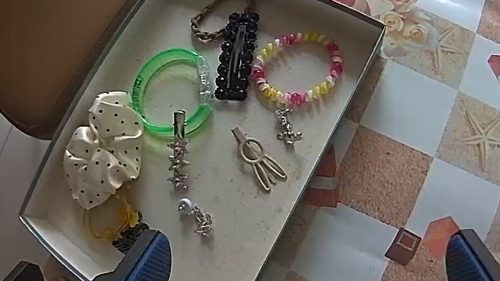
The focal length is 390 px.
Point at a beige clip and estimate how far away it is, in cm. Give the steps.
Pixel: (265, 169)
Edge pixels: (235, 127), (272, 179)
Span in pixels = √((272 − 235)² + (179 − 127)²) = 64 px
True span ≈ 5.0 cm
Depth = focal length × true span / span in pixels = 390 × 5.0 / 64 = 30.5 cm
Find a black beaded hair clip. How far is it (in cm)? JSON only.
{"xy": [241, 31], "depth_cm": 32.4}
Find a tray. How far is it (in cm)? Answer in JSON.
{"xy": [216, 272], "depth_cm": 28.3}
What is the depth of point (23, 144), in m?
0.94
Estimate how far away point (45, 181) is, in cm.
28.9
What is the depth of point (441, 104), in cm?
31.3
